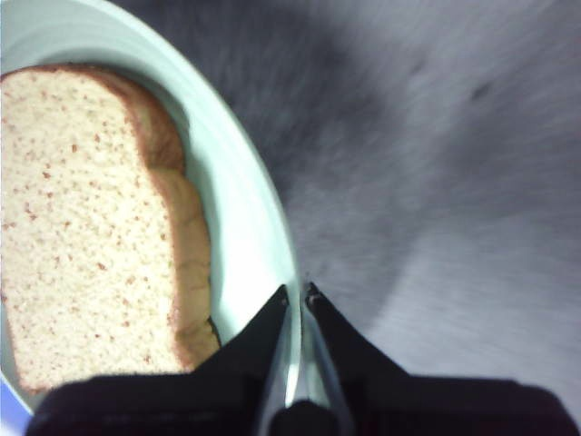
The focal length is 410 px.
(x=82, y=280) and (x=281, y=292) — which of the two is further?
(x=82, y=280)

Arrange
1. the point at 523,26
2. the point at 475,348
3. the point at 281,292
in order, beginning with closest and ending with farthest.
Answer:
the point at 281,292 < the point at 523,26 < the point at 475,348

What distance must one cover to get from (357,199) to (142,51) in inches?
3.92

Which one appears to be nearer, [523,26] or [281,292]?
[281,292]

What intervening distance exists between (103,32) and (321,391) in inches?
5.51

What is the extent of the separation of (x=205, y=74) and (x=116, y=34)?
0.05 metres

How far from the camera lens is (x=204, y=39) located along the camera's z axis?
0.19m

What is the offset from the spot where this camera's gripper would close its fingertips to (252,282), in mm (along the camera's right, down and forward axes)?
(-17, 0, 24)

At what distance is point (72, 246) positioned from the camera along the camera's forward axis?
171 millimetres

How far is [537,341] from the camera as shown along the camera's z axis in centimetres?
15.9

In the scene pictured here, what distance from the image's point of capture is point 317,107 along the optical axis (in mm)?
175

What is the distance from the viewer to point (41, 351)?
0.19 metres

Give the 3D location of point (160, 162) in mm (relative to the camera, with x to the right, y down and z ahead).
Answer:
(-52, -21, 155)

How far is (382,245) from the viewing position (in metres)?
0.17

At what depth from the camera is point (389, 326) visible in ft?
0.59

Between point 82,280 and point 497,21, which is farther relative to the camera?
point 82,280

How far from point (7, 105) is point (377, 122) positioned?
0.15m

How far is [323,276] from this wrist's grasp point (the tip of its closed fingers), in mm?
53

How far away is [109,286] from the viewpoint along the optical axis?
0.17 metres

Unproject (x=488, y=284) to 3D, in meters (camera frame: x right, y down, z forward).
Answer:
(0.075, 0.027, 0.162)

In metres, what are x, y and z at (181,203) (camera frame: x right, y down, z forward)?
(-0.044, -0.005, 0.155)

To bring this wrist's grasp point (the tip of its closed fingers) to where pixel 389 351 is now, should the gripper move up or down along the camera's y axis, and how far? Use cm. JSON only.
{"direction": "down", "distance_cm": 3.3}

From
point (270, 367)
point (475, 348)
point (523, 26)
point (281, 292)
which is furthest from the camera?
point (475, 348)

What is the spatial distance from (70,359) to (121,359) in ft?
0.10

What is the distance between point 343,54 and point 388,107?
2.9 centimetres

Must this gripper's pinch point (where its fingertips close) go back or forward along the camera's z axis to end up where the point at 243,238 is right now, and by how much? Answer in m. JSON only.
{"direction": "forward", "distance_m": 0.023}

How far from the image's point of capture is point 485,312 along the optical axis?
0.538 feet
